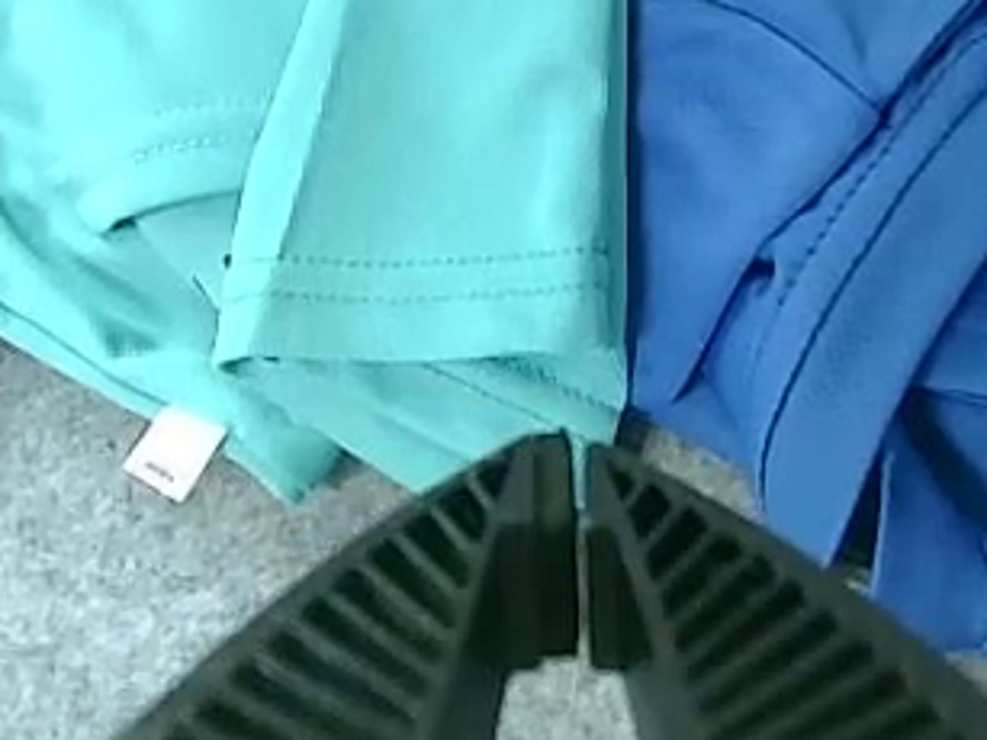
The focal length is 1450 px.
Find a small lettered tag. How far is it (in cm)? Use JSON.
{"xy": [181, 439], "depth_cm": 27.9}
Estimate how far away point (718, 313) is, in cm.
24.9
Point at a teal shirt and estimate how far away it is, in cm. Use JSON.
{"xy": [229, 49], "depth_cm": 26.7}
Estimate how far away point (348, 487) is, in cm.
29.3
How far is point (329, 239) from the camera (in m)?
0.251
